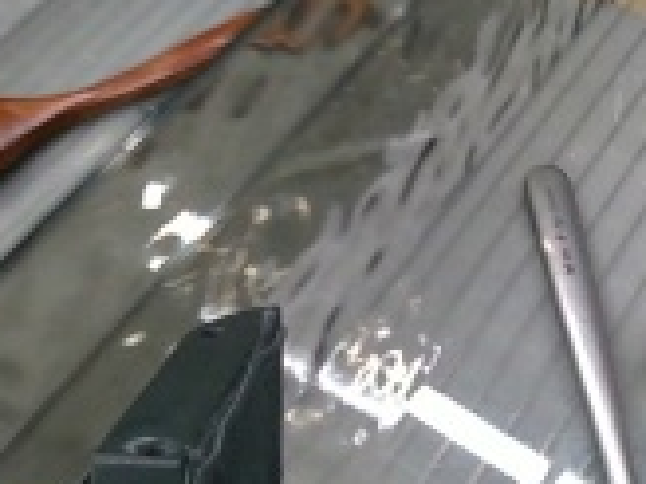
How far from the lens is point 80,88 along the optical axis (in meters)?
0.285

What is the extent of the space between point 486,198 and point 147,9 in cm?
14.6

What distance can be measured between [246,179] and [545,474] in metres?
0.099

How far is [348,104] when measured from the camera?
0.184 m

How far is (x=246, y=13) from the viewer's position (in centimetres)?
29.3

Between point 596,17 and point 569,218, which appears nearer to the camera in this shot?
point 569,218

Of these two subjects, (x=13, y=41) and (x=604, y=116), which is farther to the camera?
(x=13, y=41)

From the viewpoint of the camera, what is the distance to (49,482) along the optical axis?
5.83 inches

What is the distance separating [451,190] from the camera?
242 millimetres

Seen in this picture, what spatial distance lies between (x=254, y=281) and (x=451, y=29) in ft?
0.254

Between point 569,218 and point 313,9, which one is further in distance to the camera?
point 569,218

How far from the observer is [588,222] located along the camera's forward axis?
0.231m

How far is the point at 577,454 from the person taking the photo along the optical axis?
0.195 meters

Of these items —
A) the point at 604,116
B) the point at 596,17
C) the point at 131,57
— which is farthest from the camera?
the point at 131,57

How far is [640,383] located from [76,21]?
9.03 inches

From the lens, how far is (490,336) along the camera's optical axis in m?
0.217

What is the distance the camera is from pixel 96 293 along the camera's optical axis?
0.183 meters

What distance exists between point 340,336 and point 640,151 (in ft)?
0.335

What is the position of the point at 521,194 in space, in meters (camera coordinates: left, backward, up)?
(-0.057, -0.241, 0.013)

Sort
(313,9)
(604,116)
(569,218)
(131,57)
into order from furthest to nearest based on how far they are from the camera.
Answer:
1. (131,57)
2. (604,116)
3. (569,218)
4. (313,9)

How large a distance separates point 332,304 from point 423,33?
0.068m

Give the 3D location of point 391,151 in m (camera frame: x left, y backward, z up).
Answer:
(-0.017, -0.206, 0.021)

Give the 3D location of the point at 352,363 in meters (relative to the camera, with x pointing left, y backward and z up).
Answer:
(-0.008, -0.220, -0.032)
